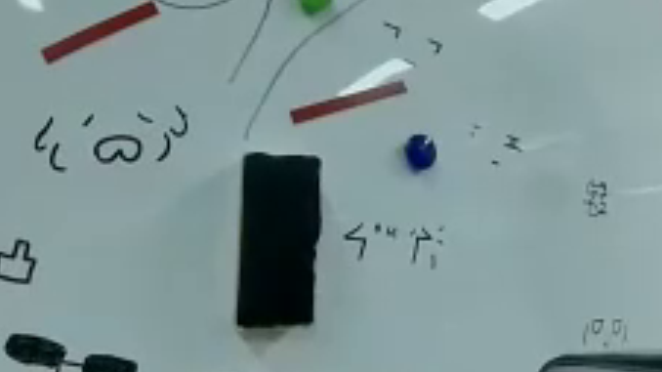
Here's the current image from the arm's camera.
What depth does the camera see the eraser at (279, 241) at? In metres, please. It's roughly 0.270 metres from the lens.
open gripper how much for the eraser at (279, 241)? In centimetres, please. Somewhere near 5.0 centimetres.
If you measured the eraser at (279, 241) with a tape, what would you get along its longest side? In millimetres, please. Roughly 108 millimetres.
